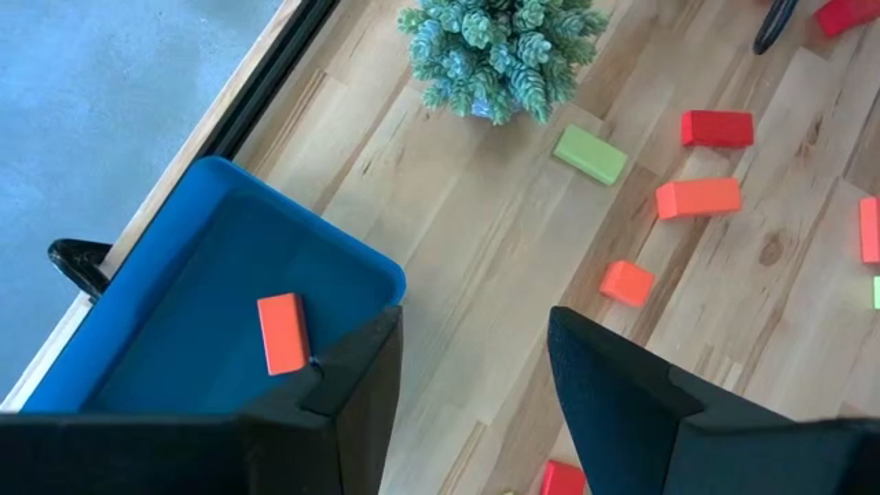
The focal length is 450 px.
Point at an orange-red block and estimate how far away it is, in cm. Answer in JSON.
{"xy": [282, 322], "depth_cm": 35.5}
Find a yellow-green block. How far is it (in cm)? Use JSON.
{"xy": [587, 153], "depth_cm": 40.5}
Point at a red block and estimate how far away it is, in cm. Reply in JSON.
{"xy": [712, 128], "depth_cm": 41.3}
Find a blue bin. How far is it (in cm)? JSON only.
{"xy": [162, 356], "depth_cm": 37.6}
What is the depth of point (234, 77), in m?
0.401
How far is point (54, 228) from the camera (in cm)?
120.3
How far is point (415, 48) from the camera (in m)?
0.312
